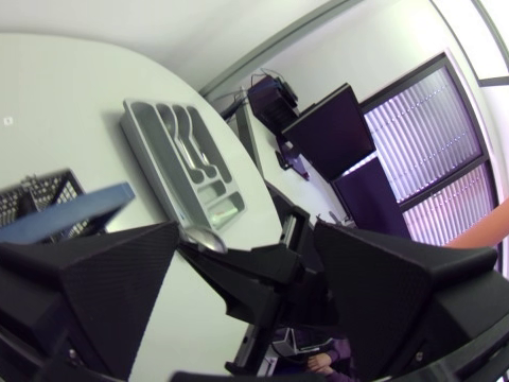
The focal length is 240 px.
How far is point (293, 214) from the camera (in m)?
0.223
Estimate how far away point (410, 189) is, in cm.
213.8
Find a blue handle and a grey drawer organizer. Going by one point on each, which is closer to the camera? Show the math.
Blue handle: at (119, 192), depth ≈ 17.1 cm
Grey drawer organizer: at (198, 163), depth ≈ 64.4 cm
Depths: 17.1 < 64.4
Answer: blue handle
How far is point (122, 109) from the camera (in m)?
0.509
